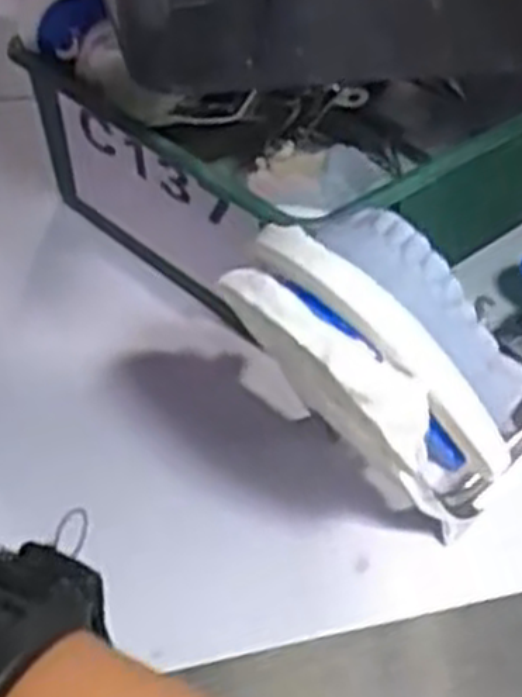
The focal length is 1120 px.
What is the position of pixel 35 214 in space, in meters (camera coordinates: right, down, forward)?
(-0.083, -0.049, 0.416)

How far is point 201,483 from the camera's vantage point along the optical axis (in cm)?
33.0

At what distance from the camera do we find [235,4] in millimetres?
265

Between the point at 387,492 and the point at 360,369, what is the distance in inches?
3.85

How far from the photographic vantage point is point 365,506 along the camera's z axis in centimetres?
31.9

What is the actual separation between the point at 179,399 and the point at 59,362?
41mm

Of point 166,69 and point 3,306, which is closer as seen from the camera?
point 166,69

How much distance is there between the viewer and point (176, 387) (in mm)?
353

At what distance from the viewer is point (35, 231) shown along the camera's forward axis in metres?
0.410

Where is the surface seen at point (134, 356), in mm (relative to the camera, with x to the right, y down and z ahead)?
(-40, 3, 361)

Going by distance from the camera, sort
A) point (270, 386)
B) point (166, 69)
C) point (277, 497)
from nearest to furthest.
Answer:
point (166, 69)
point (277, 497)
point (270, 386)

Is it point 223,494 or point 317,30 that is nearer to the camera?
point 317,30

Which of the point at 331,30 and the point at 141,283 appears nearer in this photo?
the point at 331,30

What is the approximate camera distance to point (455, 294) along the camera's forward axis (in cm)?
24.8

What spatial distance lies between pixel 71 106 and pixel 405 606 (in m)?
0.193

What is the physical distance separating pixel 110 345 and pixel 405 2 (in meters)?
0.149

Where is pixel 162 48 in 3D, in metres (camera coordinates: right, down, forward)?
(-0.024, -0.073, 0.271)

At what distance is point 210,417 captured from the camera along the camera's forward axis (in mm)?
345

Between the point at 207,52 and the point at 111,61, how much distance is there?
96 mm

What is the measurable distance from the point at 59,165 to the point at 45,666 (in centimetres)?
25.1

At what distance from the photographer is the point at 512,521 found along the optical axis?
31.3 cm

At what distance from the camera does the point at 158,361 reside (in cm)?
36.0

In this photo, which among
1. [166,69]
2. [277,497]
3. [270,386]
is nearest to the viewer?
[166,69]
